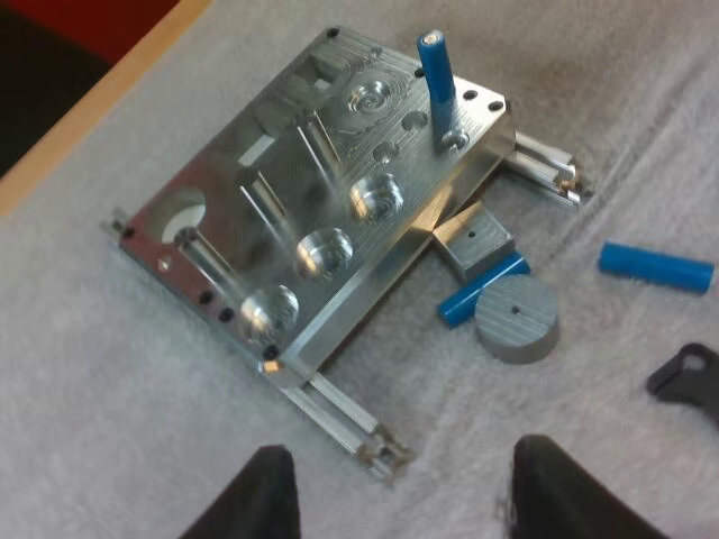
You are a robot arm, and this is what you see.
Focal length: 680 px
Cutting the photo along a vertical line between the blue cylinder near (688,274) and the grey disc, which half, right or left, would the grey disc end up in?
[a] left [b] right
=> a
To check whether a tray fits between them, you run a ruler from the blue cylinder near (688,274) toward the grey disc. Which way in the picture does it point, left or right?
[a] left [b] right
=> a
